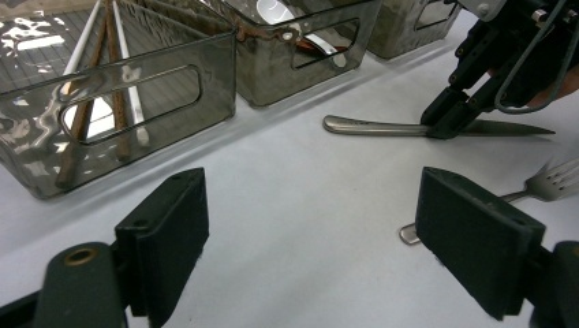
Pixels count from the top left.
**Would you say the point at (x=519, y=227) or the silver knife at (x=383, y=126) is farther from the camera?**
The silver knife at (x=383, y=126) is more distant.

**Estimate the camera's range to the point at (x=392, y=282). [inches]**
Roughly 7.1in from the viewpoint.

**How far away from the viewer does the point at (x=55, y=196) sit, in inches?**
I'd estimate 7.2in.

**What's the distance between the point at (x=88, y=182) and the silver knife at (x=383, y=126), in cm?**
approx 23.4cm

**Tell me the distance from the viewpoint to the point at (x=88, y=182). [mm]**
I'd estimate 193mm.

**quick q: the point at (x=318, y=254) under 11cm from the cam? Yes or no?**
no

